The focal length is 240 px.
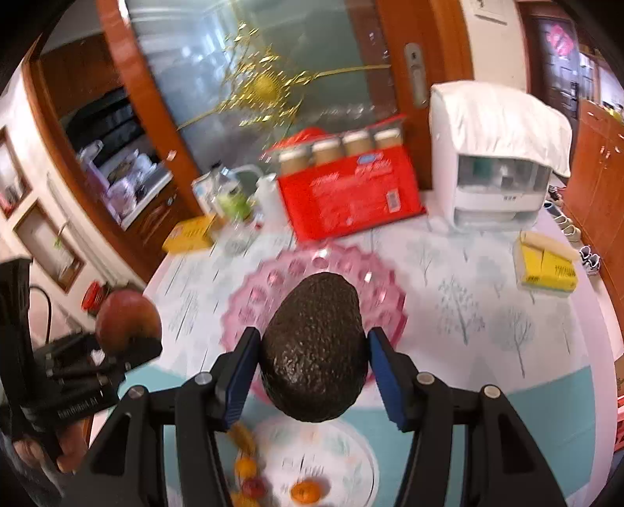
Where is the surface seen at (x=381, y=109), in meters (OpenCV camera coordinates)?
(0.167, -0.356, 0.495)

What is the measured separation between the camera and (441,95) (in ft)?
0.928

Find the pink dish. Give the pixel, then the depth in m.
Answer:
(242, 308), 0.385 m

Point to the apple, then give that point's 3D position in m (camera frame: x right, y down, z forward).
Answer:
(128, 312), at (-0.147, 0.045, 0.146)

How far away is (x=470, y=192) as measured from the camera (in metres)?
0.352

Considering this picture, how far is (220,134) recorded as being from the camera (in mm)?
597

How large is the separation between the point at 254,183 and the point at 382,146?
0.372 meters

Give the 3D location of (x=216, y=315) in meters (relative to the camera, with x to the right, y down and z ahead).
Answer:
(-0.200, 0.128, 0.459)

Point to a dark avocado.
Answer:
[316, 347]

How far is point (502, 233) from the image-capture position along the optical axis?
0.404 meters

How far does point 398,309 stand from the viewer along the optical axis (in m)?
0.299

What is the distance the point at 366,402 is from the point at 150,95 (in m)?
0.897

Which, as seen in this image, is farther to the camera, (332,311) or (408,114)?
(408,114)

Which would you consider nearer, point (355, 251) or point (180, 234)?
point (355, 251)

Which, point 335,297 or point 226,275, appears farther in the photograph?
point 226,275

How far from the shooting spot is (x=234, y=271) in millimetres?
541

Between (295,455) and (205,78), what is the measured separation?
0.827m

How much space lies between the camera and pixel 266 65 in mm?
437

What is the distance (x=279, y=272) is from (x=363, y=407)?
270 mm

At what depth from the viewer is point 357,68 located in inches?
16.71
